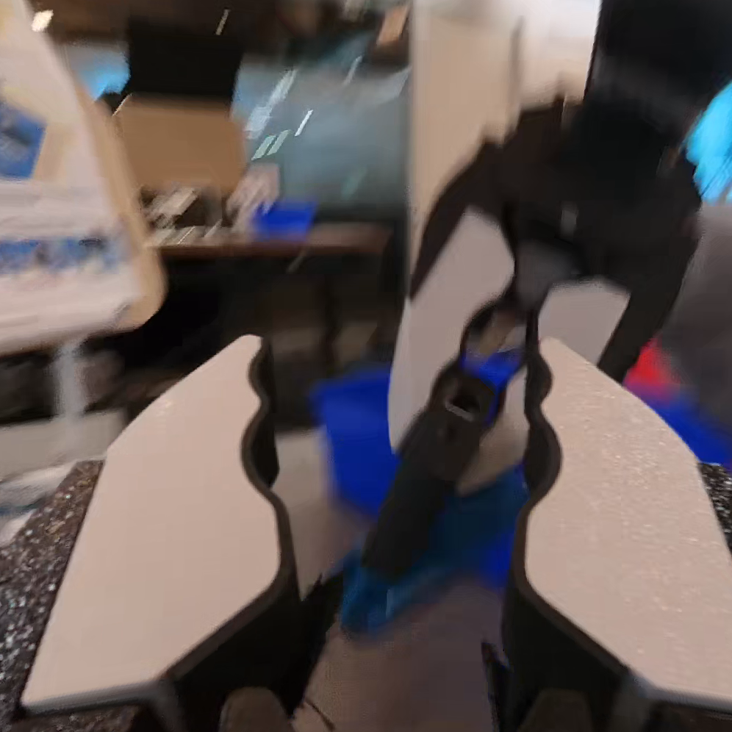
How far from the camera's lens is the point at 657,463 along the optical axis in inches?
3.44

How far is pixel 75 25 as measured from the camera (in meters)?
3.60

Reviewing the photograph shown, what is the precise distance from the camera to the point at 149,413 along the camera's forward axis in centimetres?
10.2

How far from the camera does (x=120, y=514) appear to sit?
0.270 ft

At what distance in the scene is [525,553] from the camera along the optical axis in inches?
2.93

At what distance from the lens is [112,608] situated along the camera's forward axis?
0.07 meters

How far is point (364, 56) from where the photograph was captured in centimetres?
418.5

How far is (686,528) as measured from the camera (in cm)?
7.7
